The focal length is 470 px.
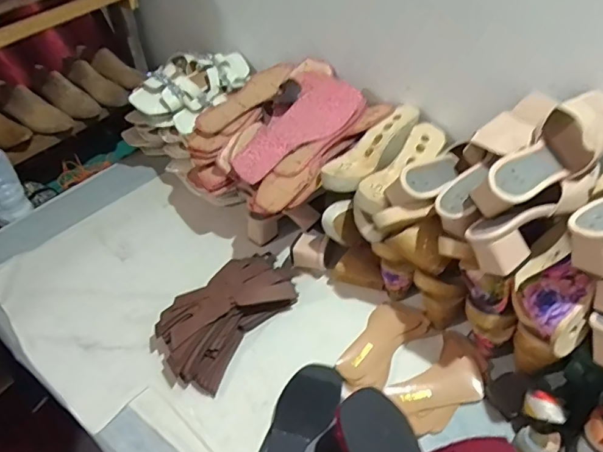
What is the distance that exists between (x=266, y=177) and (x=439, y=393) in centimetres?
44.0

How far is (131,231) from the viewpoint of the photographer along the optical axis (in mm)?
952

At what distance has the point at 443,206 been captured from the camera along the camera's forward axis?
64.2cm

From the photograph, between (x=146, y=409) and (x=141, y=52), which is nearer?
(x=146, y=409)

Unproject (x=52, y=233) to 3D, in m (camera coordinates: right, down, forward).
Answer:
(-0.491, 0.015, 0.925)

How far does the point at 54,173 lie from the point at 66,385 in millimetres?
665

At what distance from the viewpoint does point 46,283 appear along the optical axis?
85.3 centimetres

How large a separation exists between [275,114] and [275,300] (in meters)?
0.333

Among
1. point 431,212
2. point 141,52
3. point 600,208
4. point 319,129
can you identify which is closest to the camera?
point 600,208

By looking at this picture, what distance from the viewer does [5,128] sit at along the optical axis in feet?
3.289

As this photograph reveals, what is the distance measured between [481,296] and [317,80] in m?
0.494

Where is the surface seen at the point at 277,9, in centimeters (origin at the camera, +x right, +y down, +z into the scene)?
(-5.4, -48.1, 104.4)

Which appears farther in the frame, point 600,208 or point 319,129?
point 319,129

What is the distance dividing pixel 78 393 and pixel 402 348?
0.497m

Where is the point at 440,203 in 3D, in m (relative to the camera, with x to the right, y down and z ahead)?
(0.191, -0.031, 0.645)

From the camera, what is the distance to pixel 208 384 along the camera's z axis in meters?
0.711

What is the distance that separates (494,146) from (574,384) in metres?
0.338

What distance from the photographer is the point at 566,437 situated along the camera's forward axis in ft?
2.044

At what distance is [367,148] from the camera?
822 mm

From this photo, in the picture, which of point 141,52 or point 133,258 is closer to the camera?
point 133,258

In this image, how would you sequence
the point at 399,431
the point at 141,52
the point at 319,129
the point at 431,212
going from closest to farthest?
the point at 399,431 < the point at 431,212 < the point at 319,129 < the point at 141,52

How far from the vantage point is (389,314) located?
2.570 feet

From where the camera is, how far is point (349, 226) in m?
0.798
